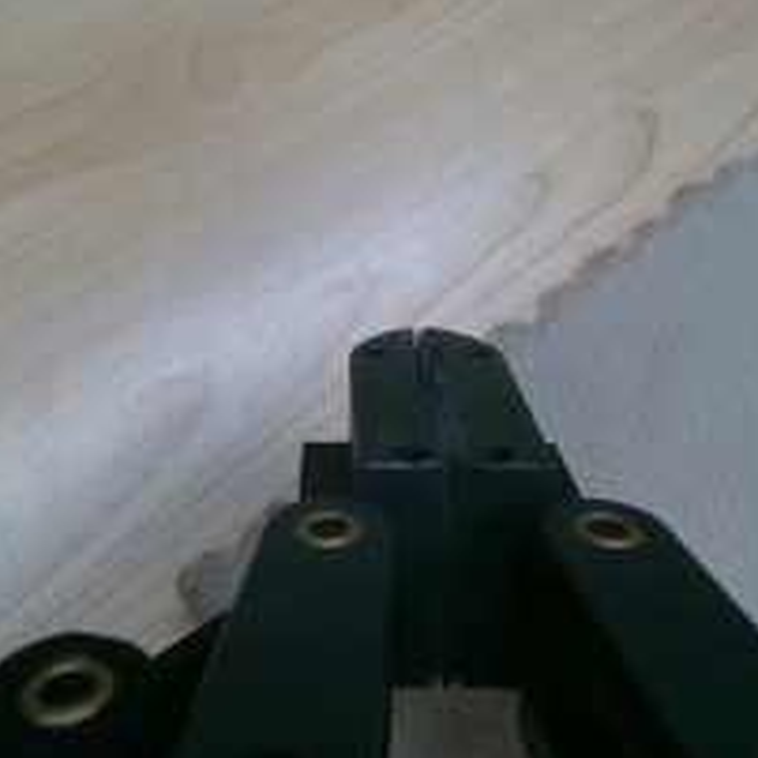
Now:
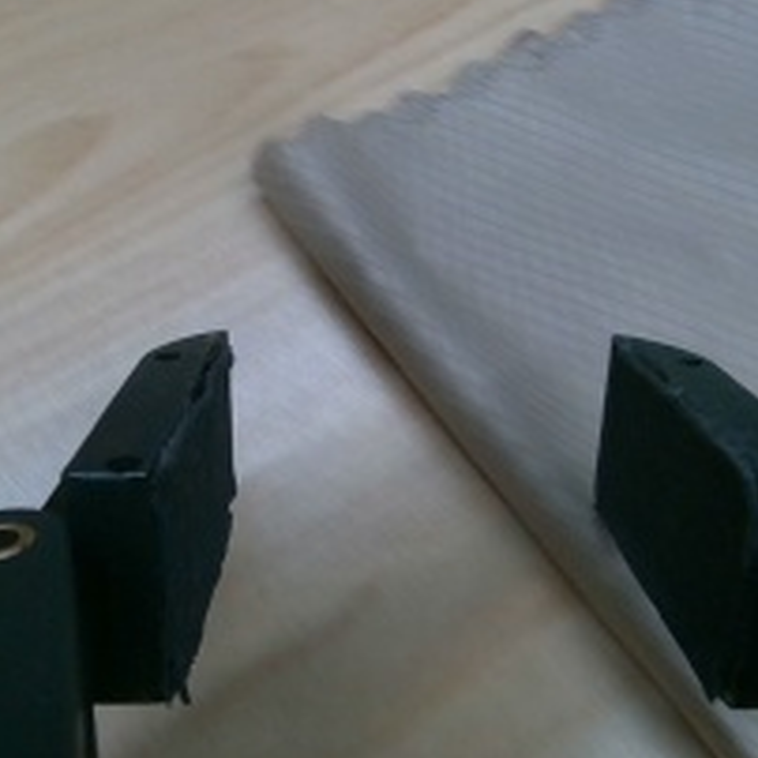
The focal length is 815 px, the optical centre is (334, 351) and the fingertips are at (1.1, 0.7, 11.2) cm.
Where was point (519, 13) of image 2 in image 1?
[589, 221]
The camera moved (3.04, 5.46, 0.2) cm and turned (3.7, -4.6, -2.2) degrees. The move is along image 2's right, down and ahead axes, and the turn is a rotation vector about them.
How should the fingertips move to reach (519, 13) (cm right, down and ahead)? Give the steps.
Match in image 1: (589, 221)
Lens distortion: small
With the camera's turn undone = (589, 221) rotated by (-3.7, 4.6, 2.2) degrees = (664, 283)
Parallax in y = 283 − 13 = 270 px
Pixels from centre = 283 − 351 = -68 px
Depth = (focal length × move down − pixels from centre × move ahead) ÷ parallax = (815 × 5.46 − (-68) × 0.2) ÷ 270 = (4449.9 − (-13.6)) ÷ 270 = 4463.5 ÷ 270 = 16.5 cm
Right of the camera = (x − centre x) × depth ÷ focal length = (519 − 334) × 16.5 ÷ 815 = 3.7 cm
Down from the camera = (y − centre y) × depth ÷ focal length = (13 − 351) × 16.5 ÷ 815 = -6.8 cm
Offset = (right, down, depth) − fingertips = (3.7, -6.8, 16.5) − (1.1, 0.7, 11.2) = (2.6, -7.5, 5.3) cm
Between the fingers? no
